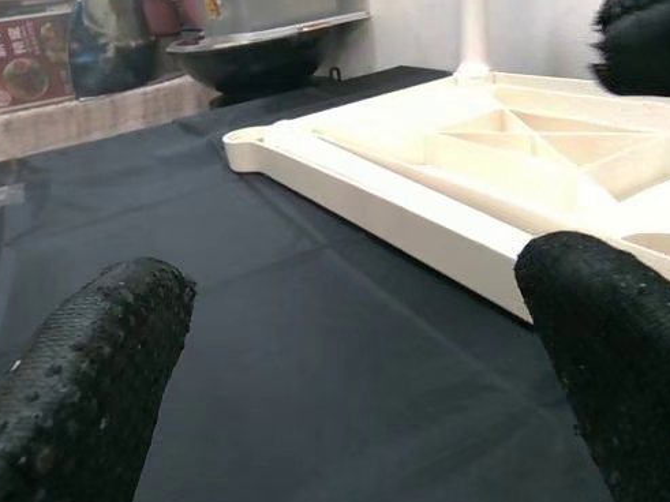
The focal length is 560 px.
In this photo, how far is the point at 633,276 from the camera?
77 mm

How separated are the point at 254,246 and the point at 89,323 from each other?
1.122 feet

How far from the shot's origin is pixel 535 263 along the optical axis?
0.095 meters

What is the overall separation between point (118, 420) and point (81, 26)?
1.284m

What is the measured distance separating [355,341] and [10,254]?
32.3 centimetres

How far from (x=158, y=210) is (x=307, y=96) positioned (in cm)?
41.3

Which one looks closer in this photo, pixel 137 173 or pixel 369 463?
pixel 369 463

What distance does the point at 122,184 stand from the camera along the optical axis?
0.584m

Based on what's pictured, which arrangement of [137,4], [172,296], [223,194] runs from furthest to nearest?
[137,4], [223,194], [172,296]

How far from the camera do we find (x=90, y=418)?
64 millimetres

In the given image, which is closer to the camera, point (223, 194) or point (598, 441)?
point (598, 441)

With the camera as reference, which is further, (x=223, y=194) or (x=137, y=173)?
(x=137, y=173)

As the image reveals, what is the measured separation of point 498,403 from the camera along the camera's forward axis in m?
0.241

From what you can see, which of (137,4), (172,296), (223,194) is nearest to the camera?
(172,296)

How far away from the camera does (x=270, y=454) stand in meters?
0.228

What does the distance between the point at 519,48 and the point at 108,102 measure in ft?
2.843

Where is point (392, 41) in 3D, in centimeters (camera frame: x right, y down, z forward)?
(10.5, -38.6, 99.2)

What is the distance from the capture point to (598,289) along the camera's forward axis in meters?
0.079

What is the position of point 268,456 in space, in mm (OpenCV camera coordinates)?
(-27, 83, 227)

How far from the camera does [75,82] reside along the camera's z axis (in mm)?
1165

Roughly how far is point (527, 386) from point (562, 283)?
0.577ft

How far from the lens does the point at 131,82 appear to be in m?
1.219

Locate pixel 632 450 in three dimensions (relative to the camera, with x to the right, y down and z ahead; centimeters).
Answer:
(3.8, 2.6, 7.3)
